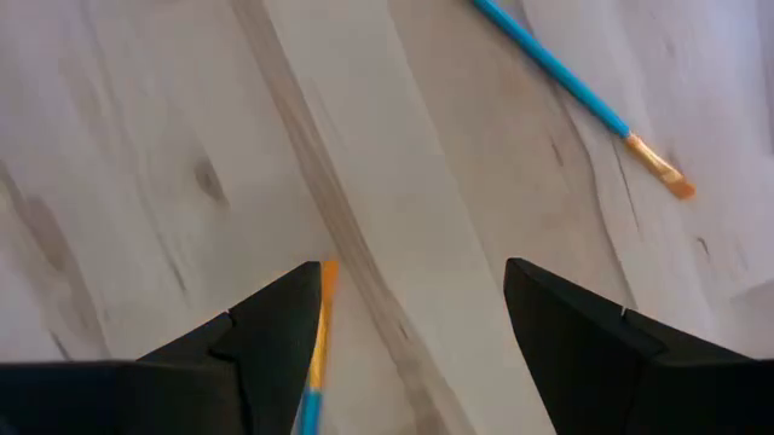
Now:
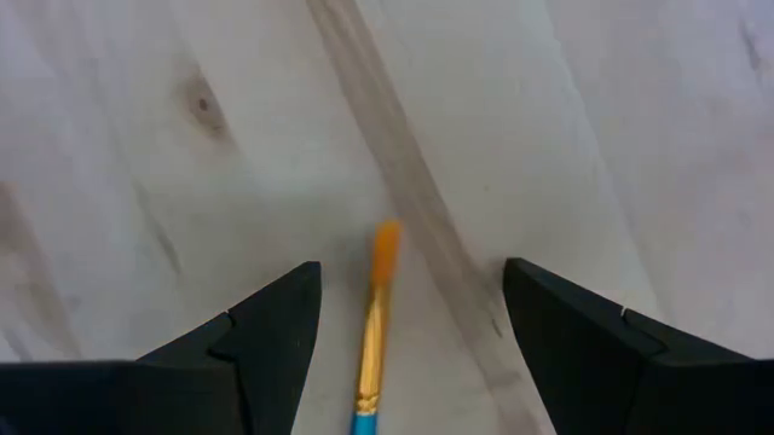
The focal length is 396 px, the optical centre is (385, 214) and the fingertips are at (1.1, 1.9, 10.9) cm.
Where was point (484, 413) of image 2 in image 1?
[396, 393]
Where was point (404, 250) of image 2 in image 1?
[341, 279]
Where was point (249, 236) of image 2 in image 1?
[236, 267]
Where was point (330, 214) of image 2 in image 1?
[292, 253]
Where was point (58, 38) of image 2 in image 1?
[103, 128]
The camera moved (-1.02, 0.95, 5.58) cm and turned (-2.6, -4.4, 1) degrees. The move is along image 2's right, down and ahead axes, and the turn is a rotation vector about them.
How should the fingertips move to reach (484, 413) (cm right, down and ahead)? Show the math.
Same point in image 1: (396, 393)
Lens distortion: small
Corrected for the turn = (396, 393) rotated by (2.6, 4.4, -1) degrees = (429, 372)
Parallax in x = 429 - 484 = -55 px
Pixels from centre = 429 - 385 = 44 px
Depth = (focal length * move right - pixels from centre * move ahead) / parallax = (396 * (-1.02) - 44 * 5.58) / (-55) = (-403.92 - 245.52) / (-55) = -649.44 / (-55) = 11.8 cm
Right of the camera = (x - centre x) * depth / focal length = (484 - 385) * 11.8 / 396 = 3.0 cm
Down from the camera = (y - centre y) * depth / focal length = (413 - 214) * 11.8 / 396 = 5.9 cm
From the fingertips = (right, down, depth) - fingertips = (3.0, 5.9, 11.8) - (1.1, 1.9, 10.9) = (1.9, 4.0, 0.9) cm
Between the fingers? no
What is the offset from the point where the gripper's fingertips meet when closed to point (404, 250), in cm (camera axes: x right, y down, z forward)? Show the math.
Same point in image 1: (341, 279)
Lens distortion: small
Corrected for the turn = (341, 279) rotated by (2.6, 4.4, -1) degrees = (373, 261)
Parallax in x = 373 - 404 = -31 px
Pixels from centre = 373 - 385 = -12 px
Depth = (focal length * move right - pixels from centre * move ahead) / parallax = (396 * (-1.02) - (-12) * 5.58) / (-31) = (-403.92 - (-66.96)) / (-31) = -336.96 / (-31) = 10.9 cm
Right of the camera = (x - centre x) * depth / focal length = (404 - 385) * 10.9 / 396 = 0.5 cm
Down from the camera = (y - centre y) * depth / focal length = (250 - 214) * 10.9 / 396 = 1.0 cm
From the fingertips = (right, down, depth) - fingertips = (0.5, 1.0, 10.9) - (1.1, 1.9, 10.9) = (-0.6, -0.9, 0.0) cm
Between the fingers? yes
